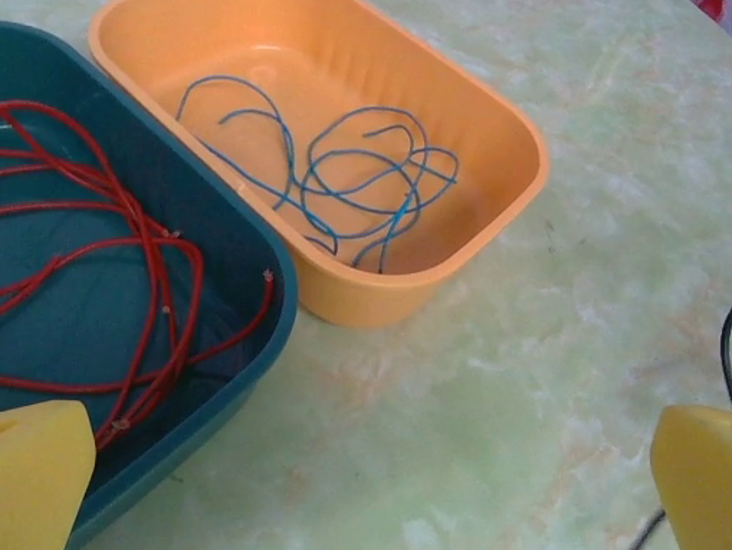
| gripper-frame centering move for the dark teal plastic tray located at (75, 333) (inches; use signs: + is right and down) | [-5.4, 3.8] |
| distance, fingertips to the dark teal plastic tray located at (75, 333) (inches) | 8.3 |
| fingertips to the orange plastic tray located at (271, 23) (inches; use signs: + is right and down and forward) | [-2.9, 0.0, 13.3] |
